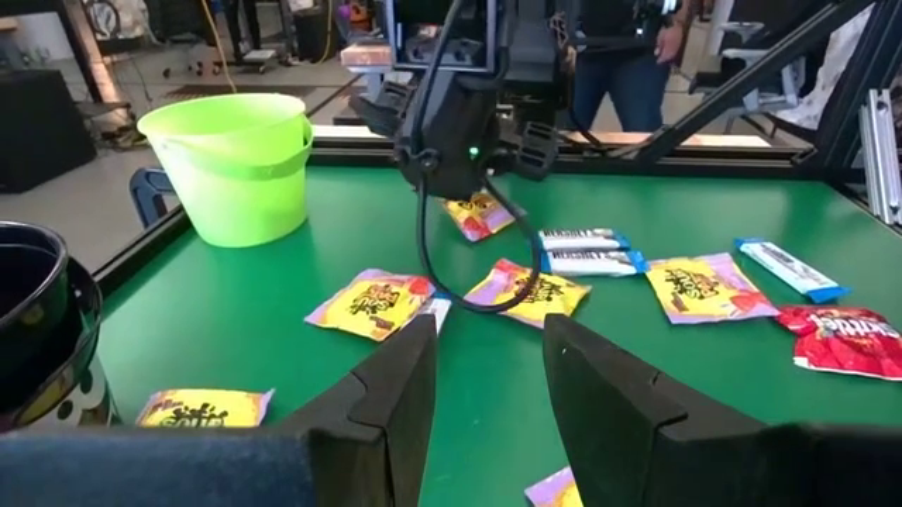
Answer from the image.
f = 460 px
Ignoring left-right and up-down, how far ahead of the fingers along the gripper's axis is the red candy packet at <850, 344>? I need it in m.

0.168 m

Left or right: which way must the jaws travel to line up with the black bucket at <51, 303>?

Left

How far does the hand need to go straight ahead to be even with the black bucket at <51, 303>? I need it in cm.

8.2 cm

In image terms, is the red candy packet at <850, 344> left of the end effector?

No

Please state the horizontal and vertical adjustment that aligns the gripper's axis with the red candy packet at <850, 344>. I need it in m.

Right: 0.253 m and down: 0.102 m

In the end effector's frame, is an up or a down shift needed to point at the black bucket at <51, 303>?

Down

